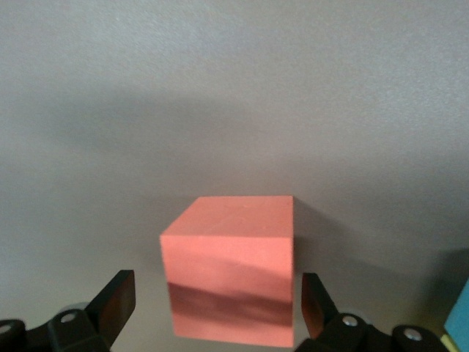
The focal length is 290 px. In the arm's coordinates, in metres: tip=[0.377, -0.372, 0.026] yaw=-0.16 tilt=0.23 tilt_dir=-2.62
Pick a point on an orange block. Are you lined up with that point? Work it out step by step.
Orange block: pixel (227, 249)
Spot straight below the gripper: (219, 286)
Gap right in the picture ≈ 0.011 m
Gap up in the picture ≈ 0.037 m
Picture right, in the arm's axes = (cos(yaw), sin(yaw)) = (cos(-0.16), sin(-0.16)) = (0.987, -0.159)
Picture up, in the arm's axes = (-sin(yaw), cos(yaw)) = (0.159, 0.987)
Move = gap right × picture right + gap up × picture up = 0.011 × (0.987, -0.159) + 0.037 × (0.159, 0.987) = (0.017, 0.035) m
Target = tip + move = (0.377, -0.372) + (0.017, 0.035) = (0.394, -0.337) m
Length of the move = √(0.017² + 0.035²) = 0.039 m
Lined up (within 0.02 m)? 0.039 ≥ 0.02, so no
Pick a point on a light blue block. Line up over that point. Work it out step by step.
Light blue block: pixel (456, 325)
Spot straight below the gripper: (219, 286)
Gap right in the picture ≈ 0.138 m
Gap up in the picture ≈ -0.028 m
Picture right, in the arm's axes = (cos(yaw), sin(yaw)) = (cos(-0.16), sin(-0.16)) = (0.987, -0.159)
Picture up, in the arm's axes = (-sin(yaw), cos(yaw)) = (0.159, 0.987)
Move = gap right × picture right + gap up × picture up = 0.138 × (0.987, -0.159) + (-0.028) × (0.159, 0.987) = (0.132, -0.050) m
Target = tip + move = (0.377, -0.372) + (0.132, -0.050) = (0.509, -0.422) m
Length of the move = √(0.132² + (-0.050)²) = 0.141 m
Already lined up (within 0.02 m)? 0.141 ≥ 0.02, so no
